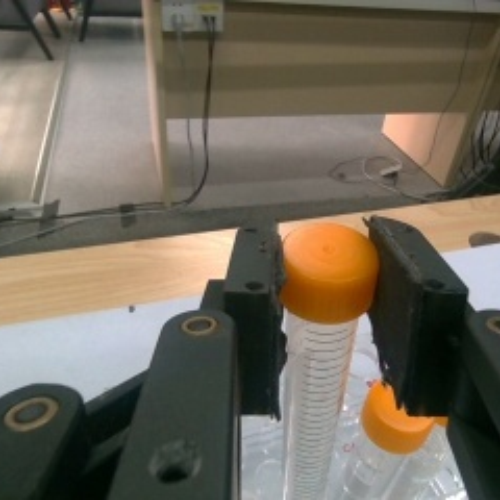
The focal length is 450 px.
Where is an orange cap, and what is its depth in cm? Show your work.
Pixel: (398, 432)
Opposite edges: (365, 402), (419, 444)
Apparent size = sqrt((419 - 365)^2 + (444 - 402)^2) = 68 px
True size: about 2.0 cm
Depth = focal length * true size / apparent size = 450 * 2.0 / 68 = 13.2 cm
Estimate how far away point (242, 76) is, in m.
1.372
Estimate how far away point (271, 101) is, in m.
1.451
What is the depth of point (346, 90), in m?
1.496
